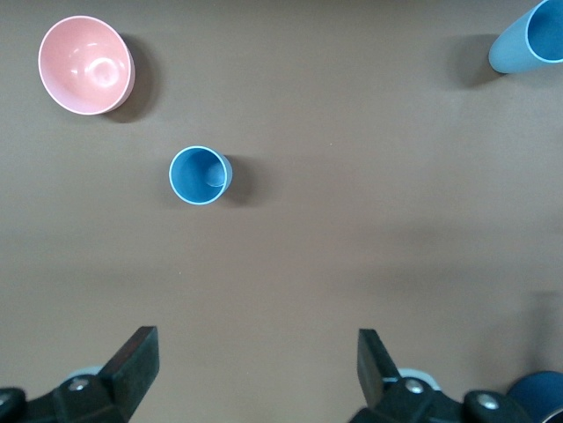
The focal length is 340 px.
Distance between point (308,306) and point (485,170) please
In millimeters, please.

366

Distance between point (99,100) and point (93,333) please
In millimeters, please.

409

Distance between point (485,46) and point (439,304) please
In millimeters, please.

419

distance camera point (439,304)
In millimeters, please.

584

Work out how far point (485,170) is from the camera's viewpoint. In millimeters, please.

543

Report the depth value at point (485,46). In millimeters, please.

513

